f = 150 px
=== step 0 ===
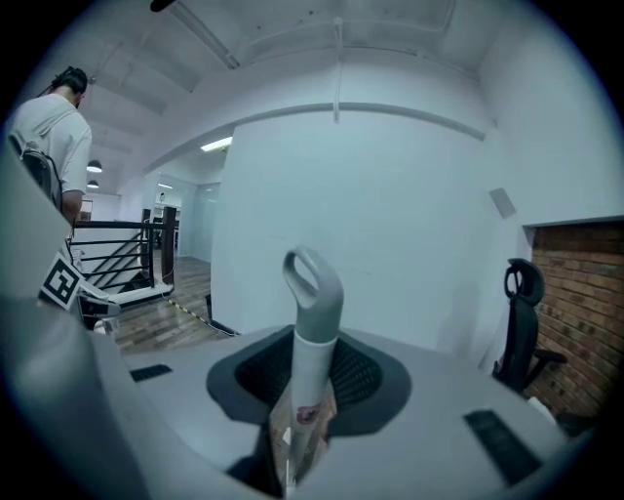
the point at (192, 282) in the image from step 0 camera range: 221 centimeters.
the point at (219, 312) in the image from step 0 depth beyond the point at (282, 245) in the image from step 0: 22 centimeters.
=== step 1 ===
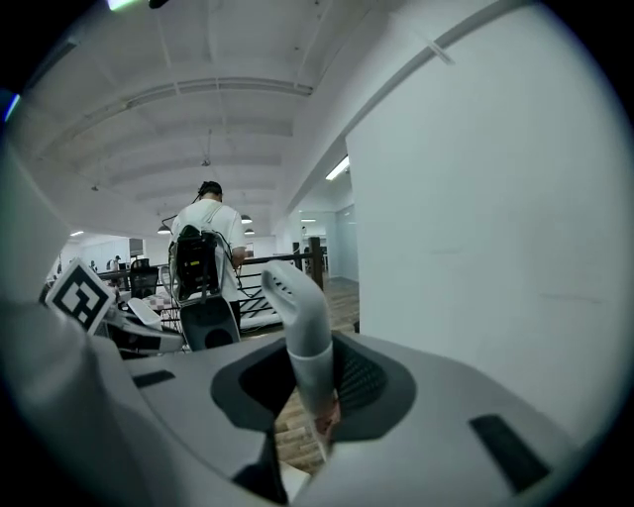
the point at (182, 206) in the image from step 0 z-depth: 343 centimeters.
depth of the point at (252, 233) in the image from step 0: 111 centimeters.
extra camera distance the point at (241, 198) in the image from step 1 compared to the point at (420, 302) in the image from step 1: 393 centimeters.
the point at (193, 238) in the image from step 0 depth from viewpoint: 389 centimeters.
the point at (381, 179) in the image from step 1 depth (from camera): 90 centimeters.
